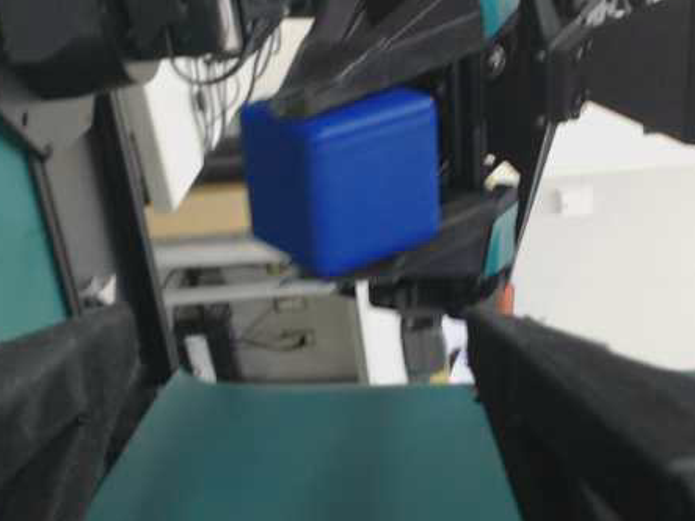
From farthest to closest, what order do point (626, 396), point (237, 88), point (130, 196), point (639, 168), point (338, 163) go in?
point (639, 168) → point (237, 88) → point (130, 196) → point (338, 163) → point (626, 396)

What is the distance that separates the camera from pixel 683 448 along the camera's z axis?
9.3cm

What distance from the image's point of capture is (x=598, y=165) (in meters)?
2.595

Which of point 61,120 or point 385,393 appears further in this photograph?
point 385,393

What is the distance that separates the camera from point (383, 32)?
0.265 meters

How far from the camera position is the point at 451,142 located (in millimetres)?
319

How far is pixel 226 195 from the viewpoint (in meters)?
1.882

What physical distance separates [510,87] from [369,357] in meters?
1.580

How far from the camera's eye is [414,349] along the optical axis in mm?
2227

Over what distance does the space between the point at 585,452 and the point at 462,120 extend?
215mm

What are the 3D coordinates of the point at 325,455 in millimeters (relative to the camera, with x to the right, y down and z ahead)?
(-17, 153, 799)

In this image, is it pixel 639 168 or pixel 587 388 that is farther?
pixel 639 168

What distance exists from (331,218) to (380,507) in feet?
1.725

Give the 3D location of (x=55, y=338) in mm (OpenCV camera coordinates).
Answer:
(-38, 10, 133)

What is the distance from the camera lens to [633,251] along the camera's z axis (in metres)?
2.664

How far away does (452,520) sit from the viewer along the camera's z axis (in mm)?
724

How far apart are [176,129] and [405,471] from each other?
0.463 metres

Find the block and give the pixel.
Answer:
[342,179]
